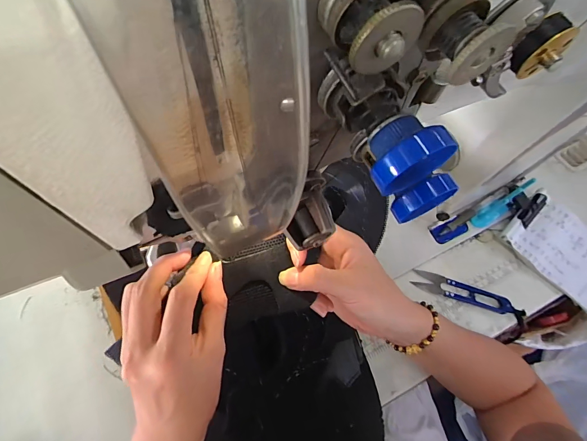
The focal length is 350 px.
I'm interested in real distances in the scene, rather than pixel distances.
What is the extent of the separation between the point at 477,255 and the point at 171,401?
0.43 metres

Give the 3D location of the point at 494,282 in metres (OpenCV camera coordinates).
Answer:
(0.266, 0.082, 0.469)

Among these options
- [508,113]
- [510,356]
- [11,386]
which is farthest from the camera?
[11,386]

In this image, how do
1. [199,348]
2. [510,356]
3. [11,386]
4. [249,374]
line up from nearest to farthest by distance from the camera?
[199,348] → [249,374] → [510,356] → [11,386]

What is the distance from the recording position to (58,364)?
0.42m

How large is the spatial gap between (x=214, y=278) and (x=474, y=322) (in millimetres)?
344

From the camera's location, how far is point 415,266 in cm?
47.5

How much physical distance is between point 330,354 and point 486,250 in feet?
0.91

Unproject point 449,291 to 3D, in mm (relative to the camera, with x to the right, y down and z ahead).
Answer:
(200, 90, 453)

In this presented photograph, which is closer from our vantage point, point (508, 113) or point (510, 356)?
point (508, 113)

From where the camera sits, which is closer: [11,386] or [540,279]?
[11,386]

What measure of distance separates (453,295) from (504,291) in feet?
0.25

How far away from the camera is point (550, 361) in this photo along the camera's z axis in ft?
1.81

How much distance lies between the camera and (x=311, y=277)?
25.1cm

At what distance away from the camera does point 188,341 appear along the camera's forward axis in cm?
21.6

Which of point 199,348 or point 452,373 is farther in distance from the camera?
point 452,373

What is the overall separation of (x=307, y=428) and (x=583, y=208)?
1.882 ft

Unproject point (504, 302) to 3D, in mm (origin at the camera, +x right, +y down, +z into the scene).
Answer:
(264, 102, 442)

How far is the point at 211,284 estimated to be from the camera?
0.25 meters

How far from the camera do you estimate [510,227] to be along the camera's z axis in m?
0.49

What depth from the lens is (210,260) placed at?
256 millimetres

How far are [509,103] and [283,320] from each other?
0.856ft

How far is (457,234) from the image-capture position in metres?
0.49
